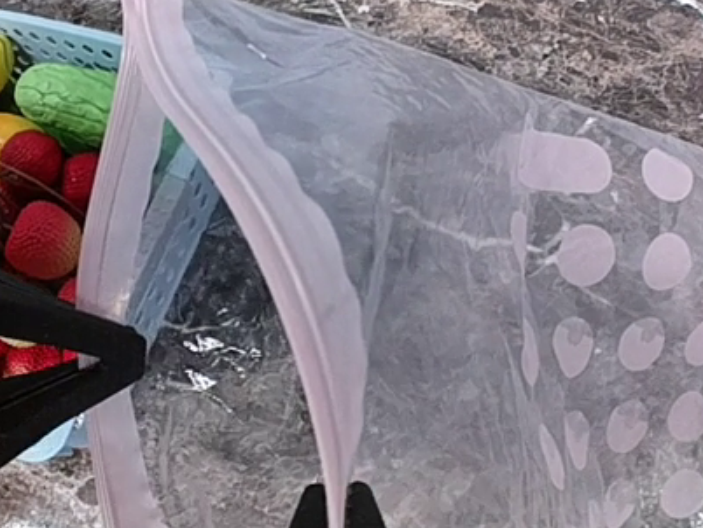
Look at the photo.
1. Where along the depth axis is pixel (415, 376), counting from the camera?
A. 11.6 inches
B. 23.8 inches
A
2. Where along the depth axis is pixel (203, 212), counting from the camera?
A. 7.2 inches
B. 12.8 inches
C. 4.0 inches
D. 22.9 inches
B
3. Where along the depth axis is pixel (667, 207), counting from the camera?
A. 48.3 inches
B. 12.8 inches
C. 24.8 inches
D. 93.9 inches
B
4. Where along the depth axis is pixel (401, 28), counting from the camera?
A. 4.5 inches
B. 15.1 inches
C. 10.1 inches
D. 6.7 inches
B
